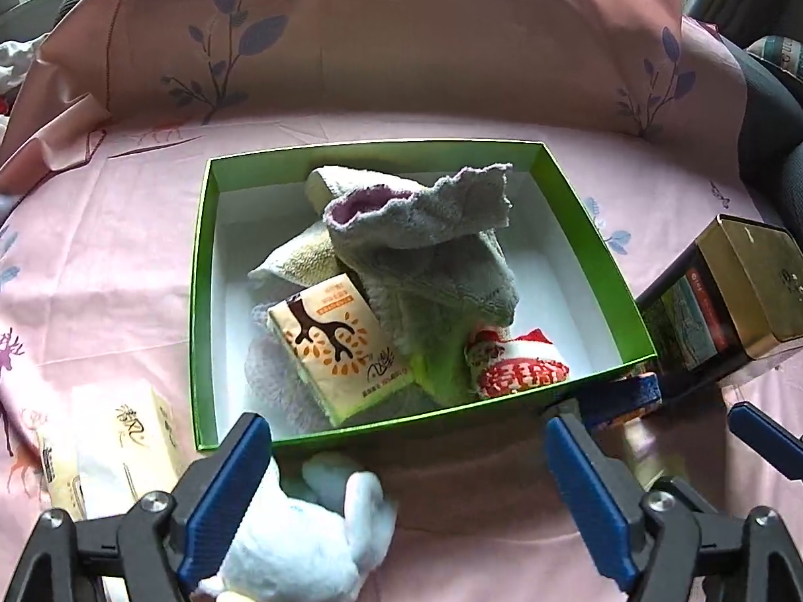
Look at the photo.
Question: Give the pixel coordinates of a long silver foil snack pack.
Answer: The camera can't see the long silver foil snack pack from here.

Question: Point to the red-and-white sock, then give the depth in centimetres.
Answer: x=518, y=364, 23.1 cm

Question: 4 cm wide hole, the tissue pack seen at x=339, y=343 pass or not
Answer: no

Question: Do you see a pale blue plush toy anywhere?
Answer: yes

